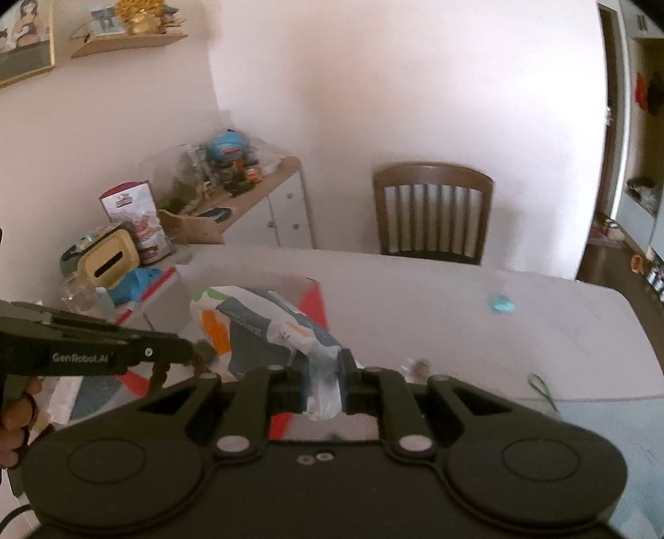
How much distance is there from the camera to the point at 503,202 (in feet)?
3.447

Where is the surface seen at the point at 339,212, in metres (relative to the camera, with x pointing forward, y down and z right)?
(1.308, -0.307, 0.053)

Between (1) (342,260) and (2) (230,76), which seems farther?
(2) (230,76)

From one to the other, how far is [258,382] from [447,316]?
42.7 centimetres

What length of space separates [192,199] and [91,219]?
35.2cm

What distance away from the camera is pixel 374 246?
1356mm

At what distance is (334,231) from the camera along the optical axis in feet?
4.499

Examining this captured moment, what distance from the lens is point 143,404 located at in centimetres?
6.7

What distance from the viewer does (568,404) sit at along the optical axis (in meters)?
0.288

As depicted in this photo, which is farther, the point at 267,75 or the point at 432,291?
the point at 267,75

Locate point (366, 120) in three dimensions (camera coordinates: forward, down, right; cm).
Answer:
(104.1, -61.0, 14.9)

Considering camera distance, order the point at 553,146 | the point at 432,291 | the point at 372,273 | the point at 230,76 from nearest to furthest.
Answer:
the point at 432,291 → the point at 372,273 → the point at 553,146 → the point at 230,76

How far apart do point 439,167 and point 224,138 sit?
2.768 ft

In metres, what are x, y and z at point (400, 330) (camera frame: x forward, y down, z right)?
(0.452, 0.071, 0.110)

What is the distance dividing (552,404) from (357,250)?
45.41 inches

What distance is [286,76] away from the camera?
100.5cm

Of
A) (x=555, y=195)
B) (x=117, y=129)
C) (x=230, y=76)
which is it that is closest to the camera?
(x=117, y=129)

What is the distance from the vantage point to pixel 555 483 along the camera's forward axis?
0.035m

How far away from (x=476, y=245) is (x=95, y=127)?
1.381 metres

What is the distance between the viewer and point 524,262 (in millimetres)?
1160

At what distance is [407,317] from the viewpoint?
18.54 inches

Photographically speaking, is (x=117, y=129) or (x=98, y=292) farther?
(x=117, y=129)

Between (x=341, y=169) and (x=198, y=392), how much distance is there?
4.008 ft
